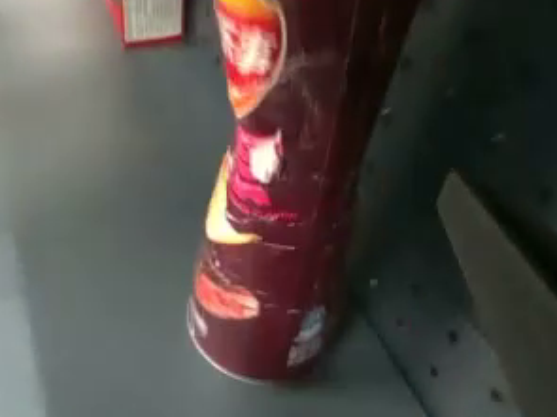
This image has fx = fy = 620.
Q: Depth reading at the standing can @ (x=289, y=150)? Reply in plain English.
A: The distance from the camera to the standing can @ (x=289, y=150) is 179mm.
Q: closer to camera: the surface at (x=522, y=146) or the surface at (x=395, y=202)? Reply in plain English.
A: Of the surface at (x=522, y=146) and the surface at (x=395, y=202), the lower depth value goes to the surface at (x=522, y=146).
Q: Depth reading at the surface at (x=231, y=272)? Reply in plain English.
A: The surface at (x=231, y=272) is at a depth of 225mm.
Q: What's the distance between the surface at (x=2, y=280) and the standing can @ (x=289, y=150)? Reply in plain English.
A: The standing can @ (x=289, y=150) lies at a distance from the surface at (x=2, y=280) of about 190mm.
